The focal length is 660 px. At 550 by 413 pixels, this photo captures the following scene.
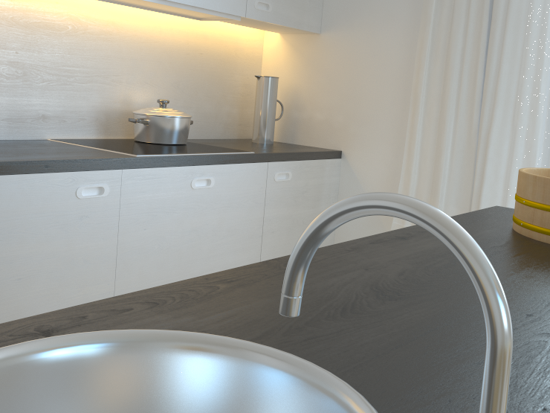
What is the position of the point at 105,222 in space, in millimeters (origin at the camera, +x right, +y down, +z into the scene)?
(-581, 51, 2304)

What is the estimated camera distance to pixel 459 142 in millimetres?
2902

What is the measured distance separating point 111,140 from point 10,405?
2.34 meters

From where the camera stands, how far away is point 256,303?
33.4 inches

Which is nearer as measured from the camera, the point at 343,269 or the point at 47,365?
the point at 47,365

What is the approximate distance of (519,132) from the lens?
2.70 meters

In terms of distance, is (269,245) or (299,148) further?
(299,148)

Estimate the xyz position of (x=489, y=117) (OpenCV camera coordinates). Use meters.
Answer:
(0.93, -0.38, 2.78)

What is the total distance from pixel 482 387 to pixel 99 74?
275 centimetres

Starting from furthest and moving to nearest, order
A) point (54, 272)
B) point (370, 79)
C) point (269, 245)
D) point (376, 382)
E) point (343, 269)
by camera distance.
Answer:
point (370, 79)
point (269, 245)
point (54, 272)
point (343, 269)
point (376, 382)

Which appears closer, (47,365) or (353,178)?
(47,365)

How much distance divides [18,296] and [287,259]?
1314 millimetres

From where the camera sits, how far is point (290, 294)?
1.39 feet

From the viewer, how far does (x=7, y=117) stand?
8.46ft

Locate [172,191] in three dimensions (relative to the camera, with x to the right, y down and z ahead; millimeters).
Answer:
(-388, -58, 2523)

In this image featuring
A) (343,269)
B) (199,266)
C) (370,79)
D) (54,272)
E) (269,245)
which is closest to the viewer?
(343,269)

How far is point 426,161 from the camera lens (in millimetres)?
3017

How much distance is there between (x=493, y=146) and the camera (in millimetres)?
2767

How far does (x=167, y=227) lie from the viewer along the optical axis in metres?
2.53

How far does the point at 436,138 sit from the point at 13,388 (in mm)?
2581

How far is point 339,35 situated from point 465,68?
29.9 inches

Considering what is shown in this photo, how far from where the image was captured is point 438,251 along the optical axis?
4.01ft

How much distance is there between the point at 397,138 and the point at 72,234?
5.43ft
